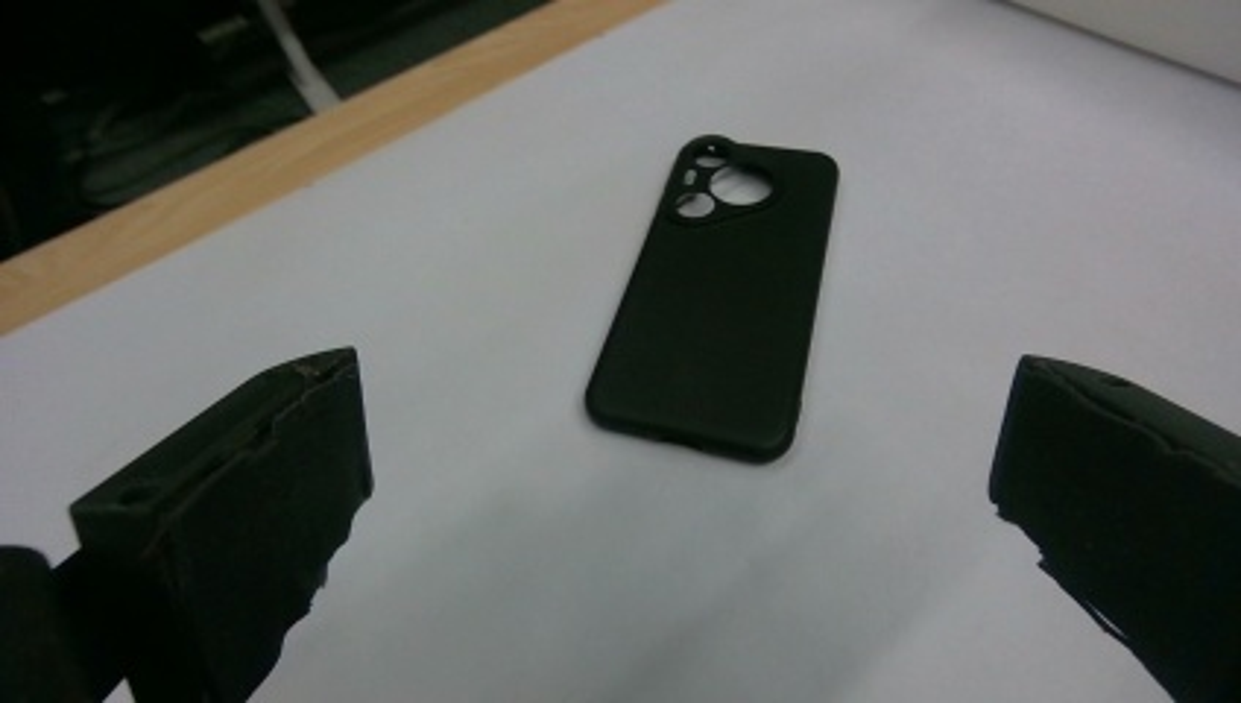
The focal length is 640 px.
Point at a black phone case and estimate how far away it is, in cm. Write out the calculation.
Location: (718, 294)
Edge pixels: (630, 276), (814, 313)
Apparent size = sqrt((814 - 630)^2 + (313 - 276)^2) = 188 px
Physical size ≈ 7.6 cm
Distance from the camera = focal length * physical size / apparent size = 640 * 7.6 / 188 = 25.9 cm
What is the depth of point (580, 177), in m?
0.32
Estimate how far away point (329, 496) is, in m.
0.08
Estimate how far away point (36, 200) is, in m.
1.15
